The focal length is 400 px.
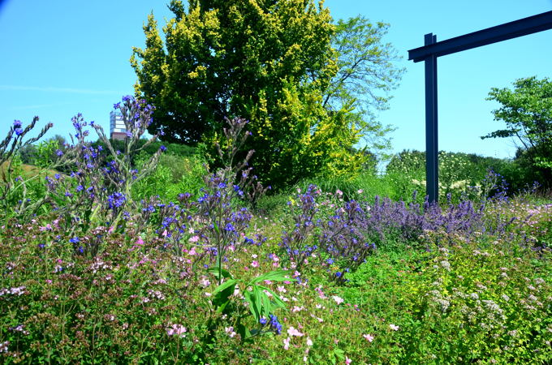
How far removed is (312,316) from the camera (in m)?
3.48

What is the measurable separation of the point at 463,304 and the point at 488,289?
0.71 meters

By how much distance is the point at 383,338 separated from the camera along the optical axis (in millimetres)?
3207

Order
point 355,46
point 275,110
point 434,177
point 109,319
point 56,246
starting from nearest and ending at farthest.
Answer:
point 109,319
point 56,246
point 434,177
point 275,110
point 355,46

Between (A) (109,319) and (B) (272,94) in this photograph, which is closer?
(A) (109,319)

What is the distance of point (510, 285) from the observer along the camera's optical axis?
14.5ft

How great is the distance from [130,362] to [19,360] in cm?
57

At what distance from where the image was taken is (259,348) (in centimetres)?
261

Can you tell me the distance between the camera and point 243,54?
1158 cm

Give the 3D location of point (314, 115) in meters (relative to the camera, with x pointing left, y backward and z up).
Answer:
(-1.16, -12.07, 2.02)

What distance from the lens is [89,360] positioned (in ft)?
7.79

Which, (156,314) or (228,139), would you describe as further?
(228,139)

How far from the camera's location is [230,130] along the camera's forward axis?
11.2 feet

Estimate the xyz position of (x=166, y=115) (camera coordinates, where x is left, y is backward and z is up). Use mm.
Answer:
(3436, -12484, 2092)

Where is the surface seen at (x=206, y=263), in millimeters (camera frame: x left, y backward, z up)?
(696, -4008, -810)

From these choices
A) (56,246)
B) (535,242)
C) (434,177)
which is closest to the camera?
(56,246)

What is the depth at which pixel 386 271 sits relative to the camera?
511 centimetres

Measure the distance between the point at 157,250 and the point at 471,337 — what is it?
2672 millimetres

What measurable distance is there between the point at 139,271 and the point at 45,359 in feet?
2.47

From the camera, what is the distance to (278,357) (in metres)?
2.95

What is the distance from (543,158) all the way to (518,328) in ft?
59.8

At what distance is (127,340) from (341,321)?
194 centimetres

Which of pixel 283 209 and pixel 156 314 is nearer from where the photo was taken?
pixel 156 314
